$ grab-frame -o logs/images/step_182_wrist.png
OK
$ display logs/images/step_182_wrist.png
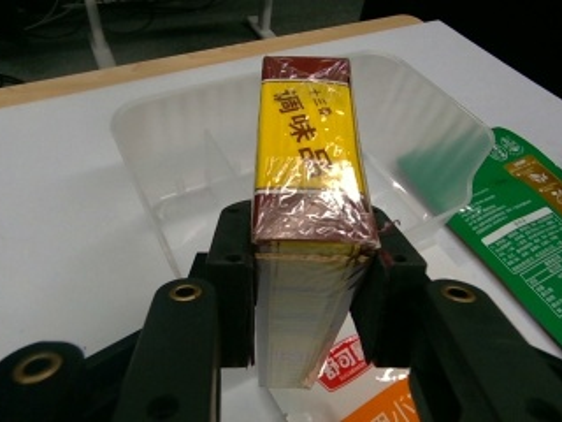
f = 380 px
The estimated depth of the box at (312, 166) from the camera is nine centimetres.
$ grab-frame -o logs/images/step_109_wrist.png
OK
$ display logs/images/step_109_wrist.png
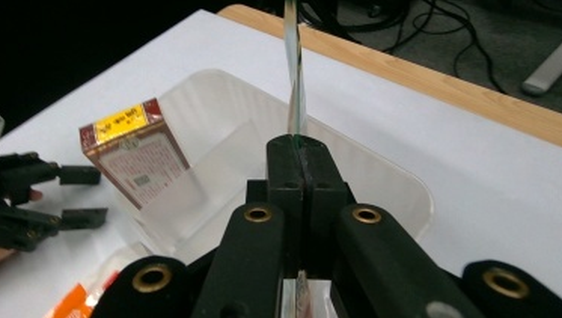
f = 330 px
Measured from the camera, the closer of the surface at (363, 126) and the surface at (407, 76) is the surface at (363, 126).
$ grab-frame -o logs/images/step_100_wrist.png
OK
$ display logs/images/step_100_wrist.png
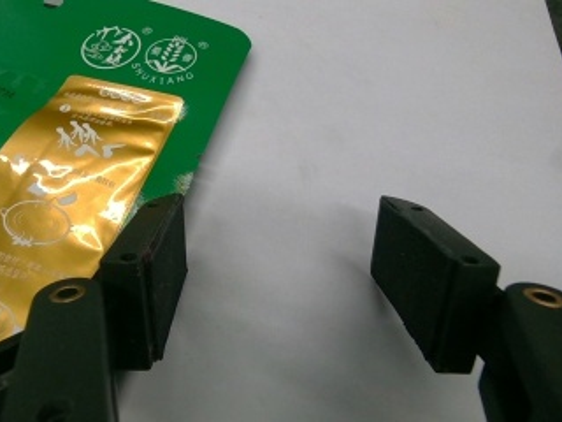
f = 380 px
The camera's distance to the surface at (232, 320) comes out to ten centimetres.
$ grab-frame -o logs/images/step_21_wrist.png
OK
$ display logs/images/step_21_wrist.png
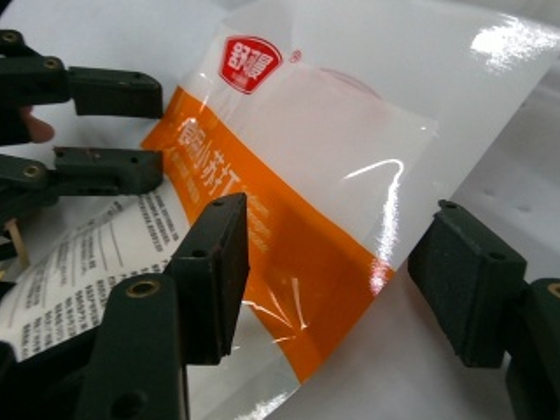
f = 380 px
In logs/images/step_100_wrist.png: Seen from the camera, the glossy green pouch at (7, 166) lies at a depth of ten centimetres.
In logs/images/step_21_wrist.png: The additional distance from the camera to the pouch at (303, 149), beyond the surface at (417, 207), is four centimetres.
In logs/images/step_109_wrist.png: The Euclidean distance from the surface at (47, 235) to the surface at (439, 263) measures thirty-three centimetres.
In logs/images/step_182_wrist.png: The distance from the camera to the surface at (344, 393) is twenty-two centimetres.
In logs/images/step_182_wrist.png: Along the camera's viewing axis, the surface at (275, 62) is eleven centimetres out.
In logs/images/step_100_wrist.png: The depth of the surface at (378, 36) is seventeen centimetres.
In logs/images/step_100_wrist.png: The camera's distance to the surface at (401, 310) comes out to nine centimetres.
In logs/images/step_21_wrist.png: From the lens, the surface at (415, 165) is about nine centimetres away.
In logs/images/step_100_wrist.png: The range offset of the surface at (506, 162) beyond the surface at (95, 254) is five centimetres.
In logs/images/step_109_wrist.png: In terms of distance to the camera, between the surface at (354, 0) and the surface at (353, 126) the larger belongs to the surface at (354, 0).
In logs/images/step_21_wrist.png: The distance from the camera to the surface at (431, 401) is ten centimetres.
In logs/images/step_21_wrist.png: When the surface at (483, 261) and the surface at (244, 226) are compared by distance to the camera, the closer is the surface at (483, 261).
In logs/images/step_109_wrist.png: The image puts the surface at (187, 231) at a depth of thirty-one centimetres.
